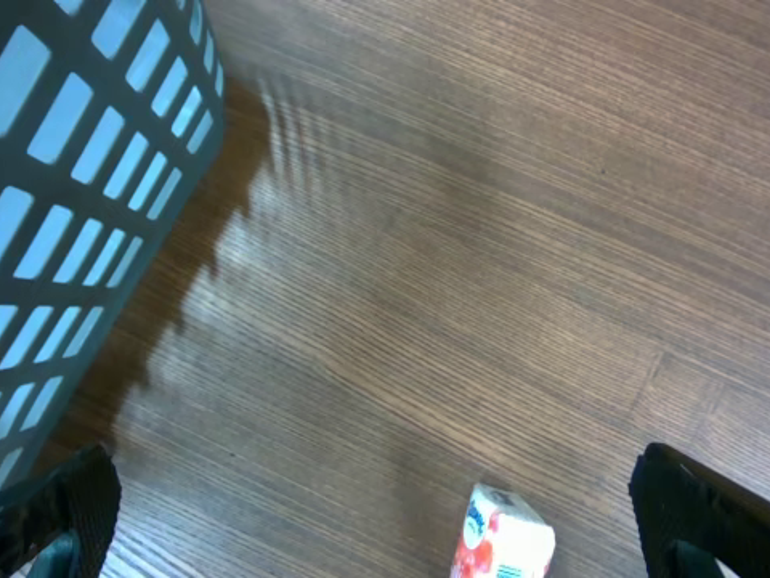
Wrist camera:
Euclidean distance, fingertips → the grey plastic lattice basket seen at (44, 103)? A rough figure will do. Reply in plain English.
The Euclidean distance from the gripper fingertips to the grey plastic lattice basket is 13cm.

